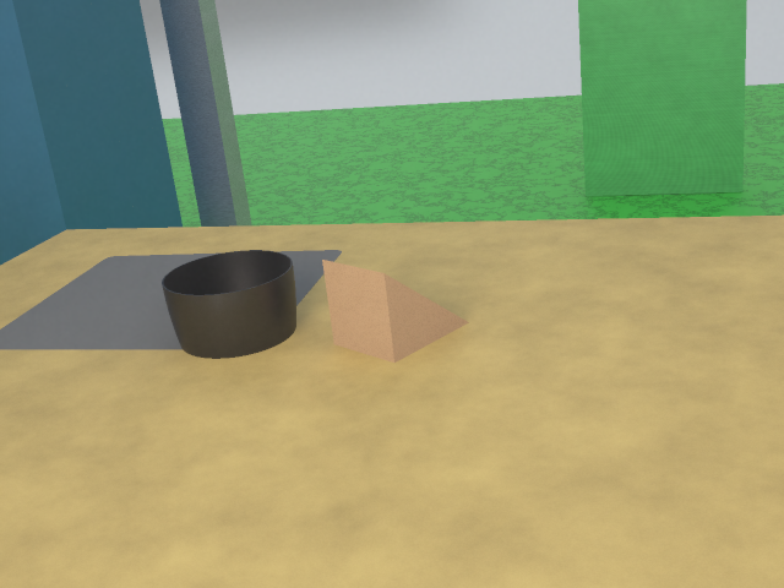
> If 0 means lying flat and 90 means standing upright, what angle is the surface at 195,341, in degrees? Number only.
82
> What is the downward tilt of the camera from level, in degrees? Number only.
21
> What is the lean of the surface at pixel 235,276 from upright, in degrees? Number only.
4
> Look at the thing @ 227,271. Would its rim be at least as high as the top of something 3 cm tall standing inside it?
yes
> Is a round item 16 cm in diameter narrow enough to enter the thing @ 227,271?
no
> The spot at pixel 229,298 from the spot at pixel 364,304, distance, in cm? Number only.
11
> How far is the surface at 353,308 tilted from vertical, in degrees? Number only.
0
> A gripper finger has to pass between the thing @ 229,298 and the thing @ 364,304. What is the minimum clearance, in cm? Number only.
4
